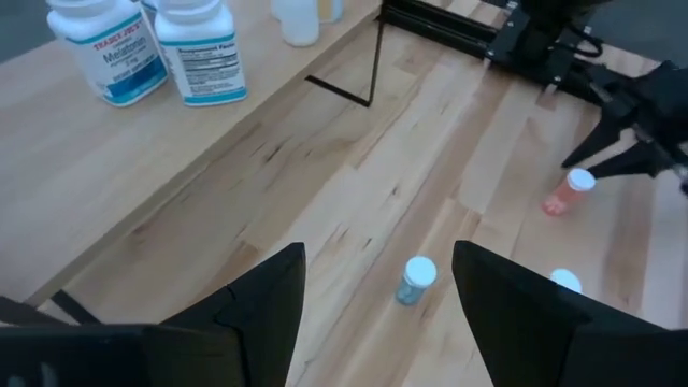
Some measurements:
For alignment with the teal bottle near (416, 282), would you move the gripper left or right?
Right
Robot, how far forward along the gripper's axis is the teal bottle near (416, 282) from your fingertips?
15.5 cm
